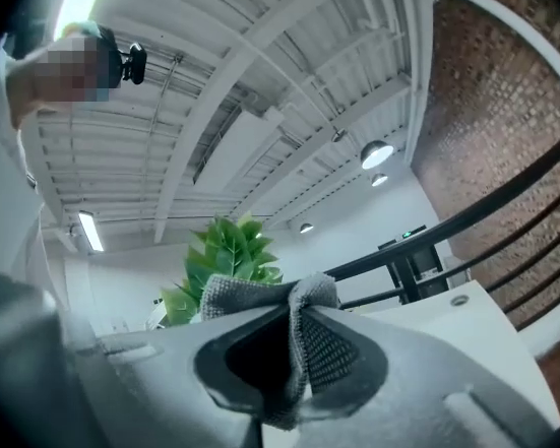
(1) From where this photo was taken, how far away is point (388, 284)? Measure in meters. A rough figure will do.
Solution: 4.5
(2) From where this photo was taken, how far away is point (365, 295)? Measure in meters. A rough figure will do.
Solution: 5.0
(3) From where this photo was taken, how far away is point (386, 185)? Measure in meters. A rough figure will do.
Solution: 4.7
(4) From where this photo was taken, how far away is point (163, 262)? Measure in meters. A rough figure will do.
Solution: 3.2
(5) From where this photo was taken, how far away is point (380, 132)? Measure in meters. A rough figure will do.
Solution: 3.0
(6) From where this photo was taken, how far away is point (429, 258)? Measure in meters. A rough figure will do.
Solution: 4.0
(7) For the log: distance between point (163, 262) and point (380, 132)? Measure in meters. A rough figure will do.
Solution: 6.2
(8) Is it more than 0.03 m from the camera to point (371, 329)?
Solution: Yes
